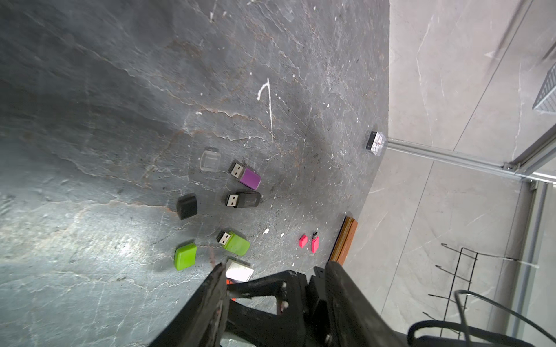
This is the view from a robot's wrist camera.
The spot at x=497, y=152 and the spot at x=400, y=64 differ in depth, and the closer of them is the spot at x=400, y=64.
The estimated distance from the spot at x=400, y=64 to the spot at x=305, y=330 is 66.9 cm.
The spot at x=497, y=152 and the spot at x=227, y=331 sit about 98.9 cm from each other.
